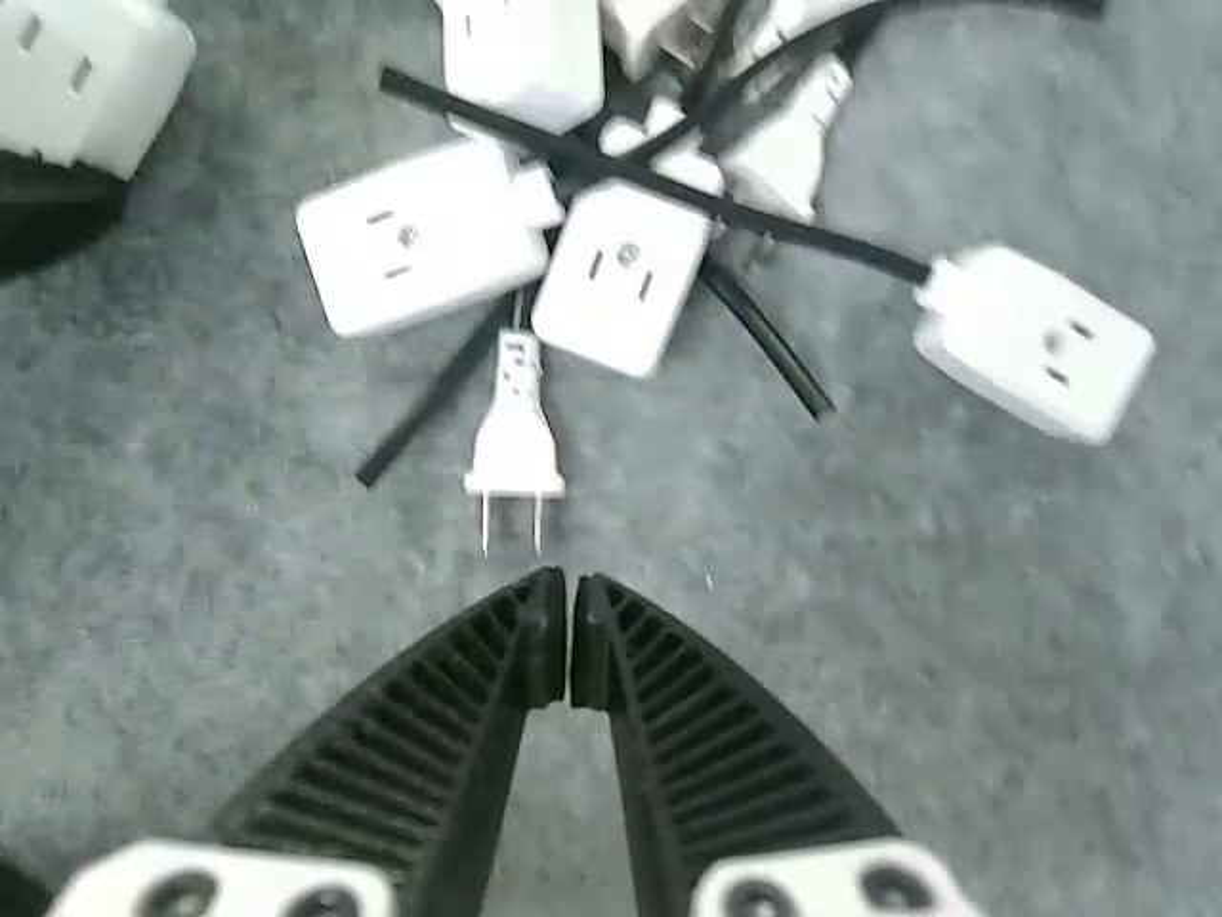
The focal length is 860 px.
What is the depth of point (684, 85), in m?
0.206
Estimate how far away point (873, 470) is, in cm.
22.7
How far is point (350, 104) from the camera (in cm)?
20.6
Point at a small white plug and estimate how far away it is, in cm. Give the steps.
Location: (516, 467)
Endpoints: (476, 443), (554, 441)
Apparent size = √((554 − 476)² + (443 − 441)²) = 78 px
Actual size ≈ 1.9 cm
Depth = focal length × actual size / apparent size = 860 × 1.9 / 78 = 20.9 cm
